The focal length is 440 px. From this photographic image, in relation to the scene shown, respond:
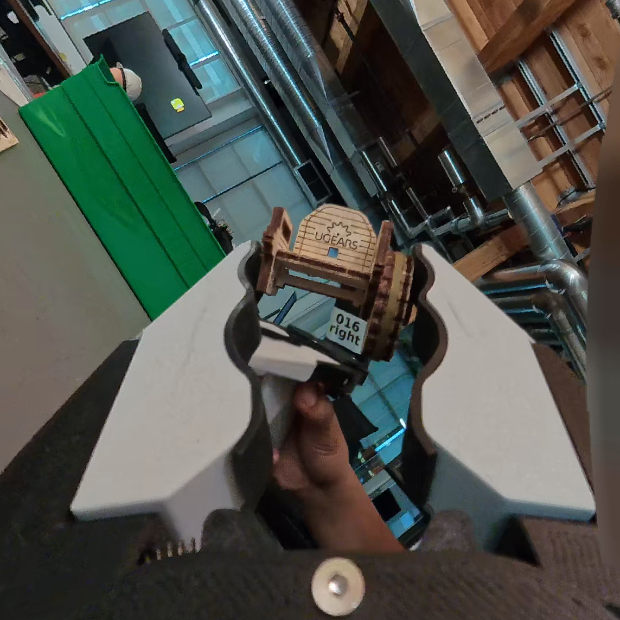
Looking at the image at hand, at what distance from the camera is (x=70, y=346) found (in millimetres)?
247

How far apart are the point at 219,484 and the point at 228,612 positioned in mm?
20

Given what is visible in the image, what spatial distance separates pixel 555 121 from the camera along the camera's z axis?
295.6 centimetres

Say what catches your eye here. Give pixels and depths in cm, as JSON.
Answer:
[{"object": "small wooden sub-assembly", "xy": [331, 259], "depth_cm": 14.0}]

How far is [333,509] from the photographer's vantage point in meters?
0.356

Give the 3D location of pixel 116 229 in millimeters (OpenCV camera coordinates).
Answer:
(-200, -87, 477)

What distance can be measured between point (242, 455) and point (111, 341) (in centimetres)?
27.5

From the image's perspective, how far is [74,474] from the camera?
0.071 metres

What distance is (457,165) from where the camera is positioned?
302.5cm

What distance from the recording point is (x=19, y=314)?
0.216 m

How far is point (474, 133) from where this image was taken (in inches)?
103.39

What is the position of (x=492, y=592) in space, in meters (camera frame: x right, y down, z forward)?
(0.021, 0.032, 0.050)

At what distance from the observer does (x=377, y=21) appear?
3933 mm
